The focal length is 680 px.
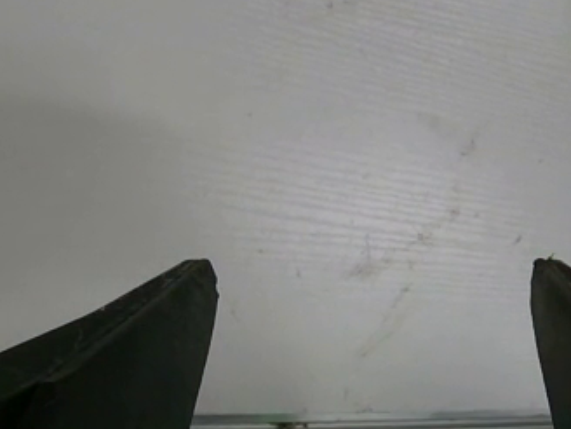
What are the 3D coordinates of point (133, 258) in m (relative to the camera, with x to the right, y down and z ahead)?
(-0.065, 0.019, 0.309)

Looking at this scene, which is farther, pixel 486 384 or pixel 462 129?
pixel 486 384

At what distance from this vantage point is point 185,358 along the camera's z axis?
0.443 feet

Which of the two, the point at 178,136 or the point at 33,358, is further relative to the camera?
the point at 178,136

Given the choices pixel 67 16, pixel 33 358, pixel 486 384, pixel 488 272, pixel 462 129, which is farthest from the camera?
pixel 486 384

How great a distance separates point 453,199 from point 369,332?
0.083 metres

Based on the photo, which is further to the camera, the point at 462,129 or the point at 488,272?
the point at 488,272

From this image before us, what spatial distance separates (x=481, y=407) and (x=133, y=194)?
0.240 meters

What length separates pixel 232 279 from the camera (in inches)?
12.74

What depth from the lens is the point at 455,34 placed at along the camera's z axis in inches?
11.41

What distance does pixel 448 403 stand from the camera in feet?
1.278

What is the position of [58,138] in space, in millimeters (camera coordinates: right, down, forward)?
(-87, -30, 280)

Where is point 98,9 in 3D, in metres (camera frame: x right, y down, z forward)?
(-0.068, -0.075, 0.261)

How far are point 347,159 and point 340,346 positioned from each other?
104 mm

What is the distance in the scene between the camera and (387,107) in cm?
30.0

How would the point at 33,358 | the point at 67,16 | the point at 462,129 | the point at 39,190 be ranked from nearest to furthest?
1. the point at 33,358
2. the point at 67,16
3. the point at 39,190
4. the point at 462,129

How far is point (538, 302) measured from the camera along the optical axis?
0.135 m

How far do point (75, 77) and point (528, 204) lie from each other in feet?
0.719

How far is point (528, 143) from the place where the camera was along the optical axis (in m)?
0.322

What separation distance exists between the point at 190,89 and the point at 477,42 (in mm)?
126

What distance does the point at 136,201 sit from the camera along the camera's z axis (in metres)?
0.298

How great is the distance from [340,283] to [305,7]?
13.4 centimetres

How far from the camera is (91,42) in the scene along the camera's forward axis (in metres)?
0.266
